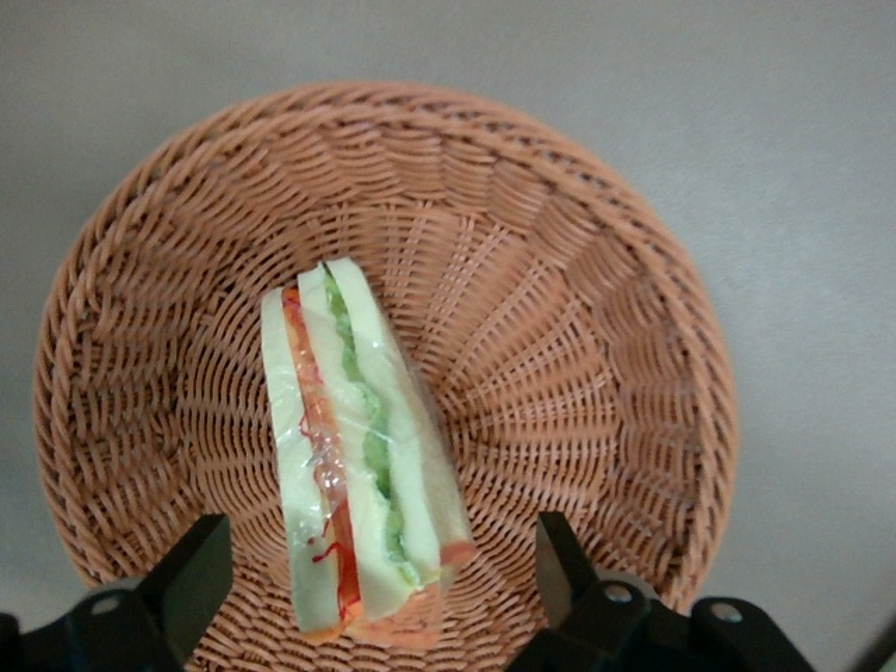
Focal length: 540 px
Prompt: To reach the basket at (587,322), does the sandwich need to go left or right, judging by the image?
Response: right

Prompt: Should the gripper go up or down in the frame to approach the basket at (587,322)?
Response: up

Prompt: Considering only the image's vertical axis, to reach the sandwich, which way does the basket at (587,322) need to move?
Response: down

